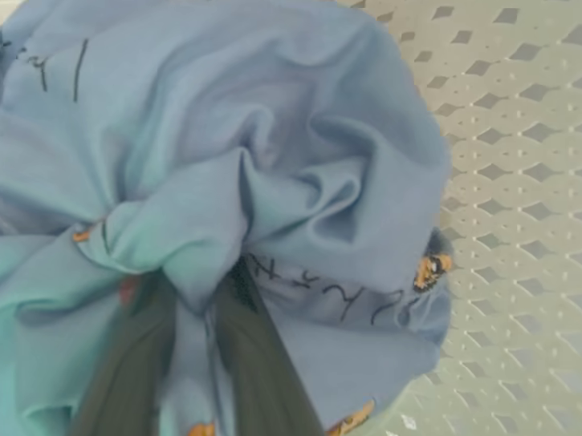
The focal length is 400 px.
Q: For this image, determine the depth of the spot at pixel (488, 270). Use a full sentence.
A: From the viewpoint of this photo, the spot at pixel (488, 270) is 0.143 m away.
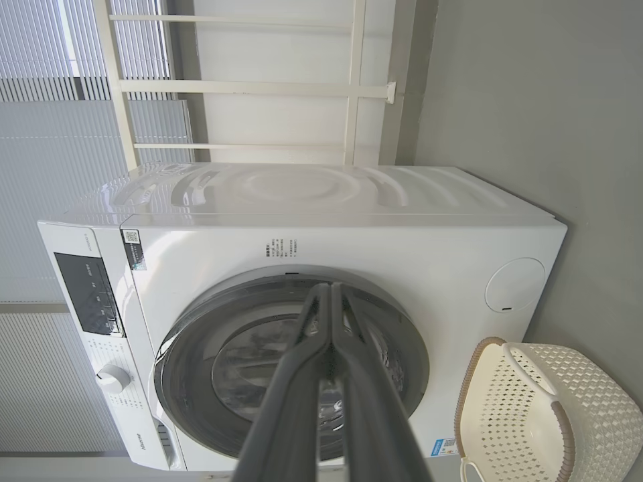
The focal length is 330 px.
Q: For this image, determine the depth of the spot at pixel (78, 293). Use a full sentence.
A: From the viewpoint of this photo, the spot at pixel (78, 293) is 0.481 m away.
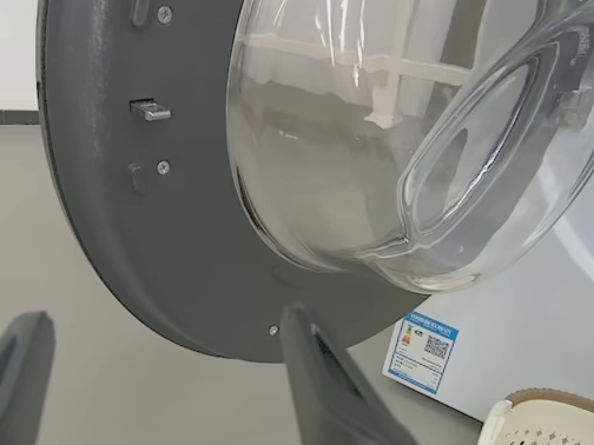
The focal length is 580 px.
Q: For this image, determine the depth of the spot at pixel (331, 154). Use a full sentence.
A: From the viewpoint of this photo, the spot at pixel (331, 154) is 0.307 m away.
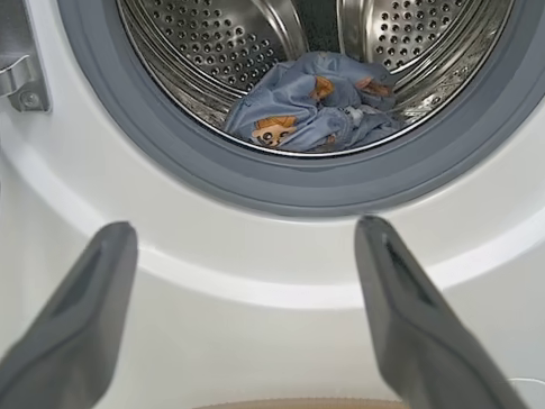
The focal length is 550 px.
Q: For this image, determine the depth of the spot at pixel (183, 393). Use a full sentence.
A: From the viewpoint of this photo, the spot at pixel (183, 393) is 0.513 m away.
